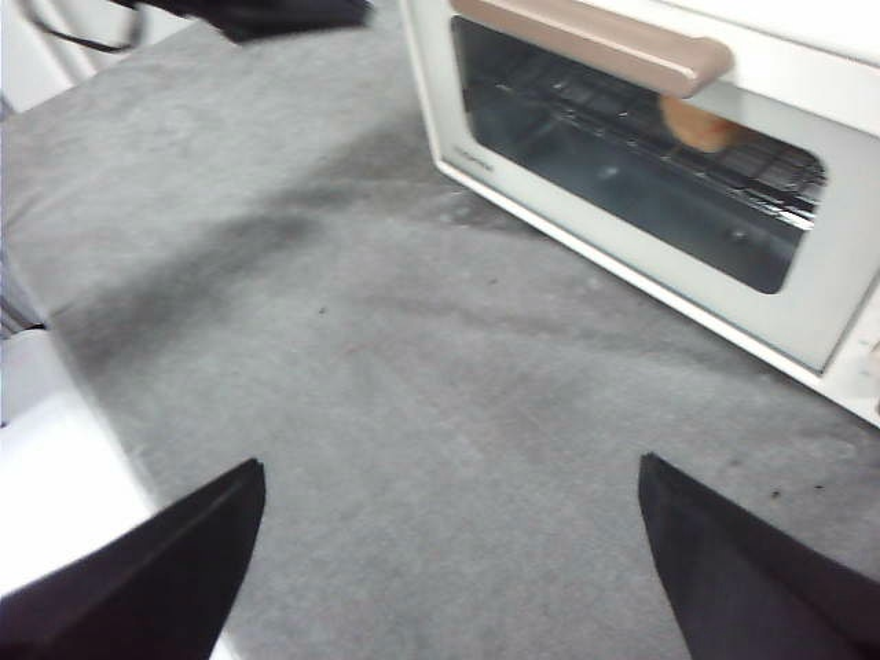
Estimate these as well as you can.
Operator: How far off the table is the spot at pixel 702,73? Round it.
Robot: Its height is 19 cm.
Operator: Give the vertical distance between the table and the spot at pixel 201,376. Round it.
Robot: Its height is 0 cm.
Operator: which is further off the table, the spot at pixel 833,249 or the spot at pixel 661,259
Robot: It's the spot at pixel 833,249.
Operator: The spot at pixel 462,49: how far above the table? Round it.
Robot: It's 12 cm up.
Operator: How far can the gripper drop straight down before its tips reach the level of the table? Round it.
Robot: The drop is 22 cm.
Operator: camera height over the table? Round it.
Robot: It's 33 cm up.
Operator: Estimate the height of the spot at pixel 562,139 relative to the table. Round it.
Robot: It's 6 cm up.
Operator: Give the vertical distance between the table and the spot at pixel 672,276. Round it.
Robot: Its height is 4 cm.
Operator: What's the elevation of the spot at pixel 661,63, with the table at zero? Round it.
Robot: Its height is 19 cm.
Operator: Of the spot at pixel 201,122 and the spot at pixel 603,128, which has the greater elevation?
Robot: It's the spot at pixel 603,128.
